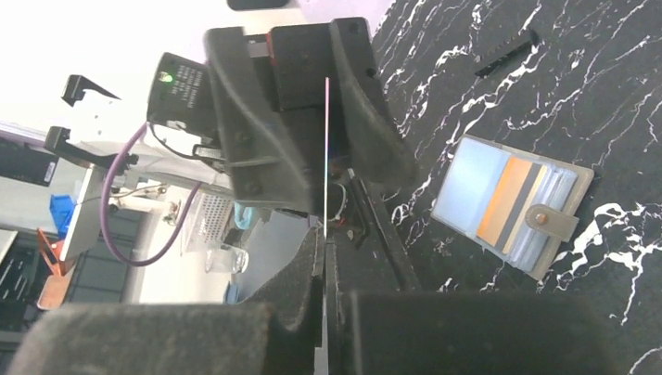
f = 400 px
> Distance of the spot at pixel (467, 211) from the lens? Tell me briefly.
From the lens, the spot at pixel (467, 211) is about 41.9 cm away.
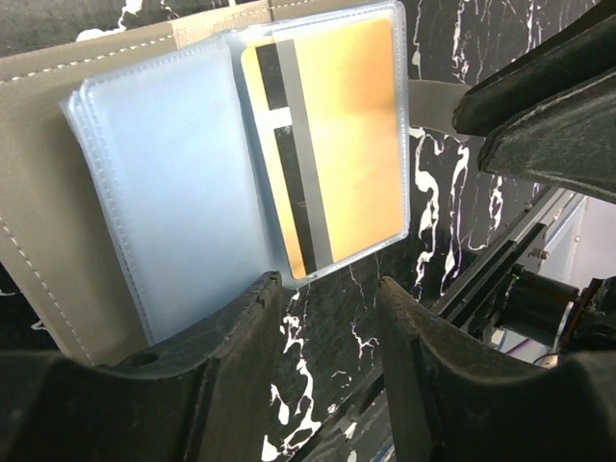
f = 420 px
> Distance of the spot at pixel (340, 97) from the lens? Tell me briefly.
From the lens, the spot at pixel (340, 97) is about 13.8 cm away.
